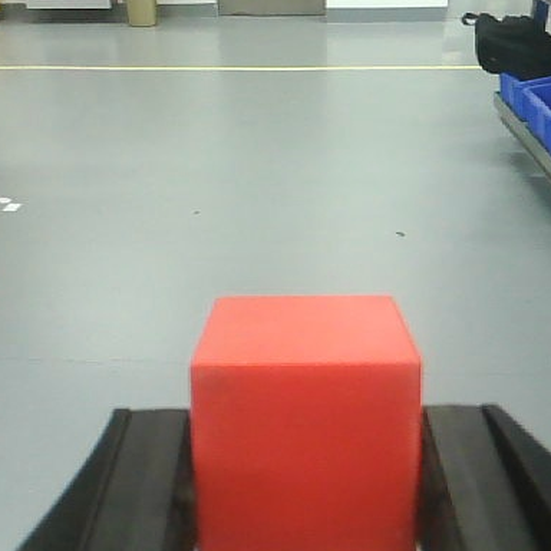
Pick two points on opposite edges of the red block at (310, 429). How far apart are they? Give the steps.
Real size ≈ 3.5 cm
Endpoints: (193, 431), (419, 428)
Apparent size = √((419 − 193)² + (431 − 428)²) = 226 px
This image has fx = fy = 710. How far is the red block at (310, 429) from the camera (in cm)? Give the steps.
Depth = focal length × real size ÷ apparent size = 710 × 3.5 ÷ 226 = 11.0 cm
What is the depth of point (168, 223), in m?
2.421
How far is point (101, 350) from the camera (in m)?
1.792
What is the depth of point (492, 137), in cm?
313.4
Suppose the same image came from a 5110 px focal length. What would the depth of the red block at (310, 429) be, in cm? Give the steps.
Depth = focal length × real size ÷ apparent size = 5110 × 3.5 ÷ 226 = 79.1 cm
